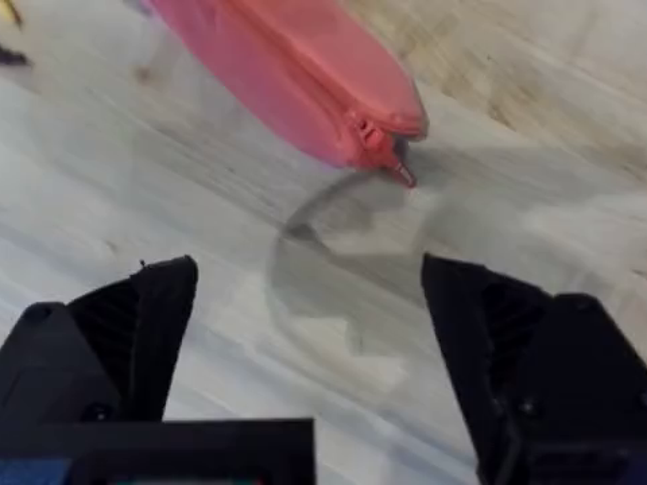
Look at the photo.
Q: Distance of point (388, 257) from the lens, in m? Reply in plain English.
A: Point (388, 257) appears at a camera distance of 0.353 m.
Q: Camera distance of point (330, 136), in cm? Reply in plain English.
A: From the lens, point (330, 136) is about 26.5 cm away.
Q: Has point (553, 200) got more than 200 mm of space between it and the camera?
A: yes
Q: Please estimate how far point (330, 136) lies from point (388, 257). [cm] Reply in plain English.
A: Measured in 3D, the distance from point (330, 136) to point (388, 257) is 11.9 cm.
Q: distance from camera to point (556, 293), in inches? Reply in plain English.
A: Point (556, 293) lies at roughly 13.6 in from the camera.
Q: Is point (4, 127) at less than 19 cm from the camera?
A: no
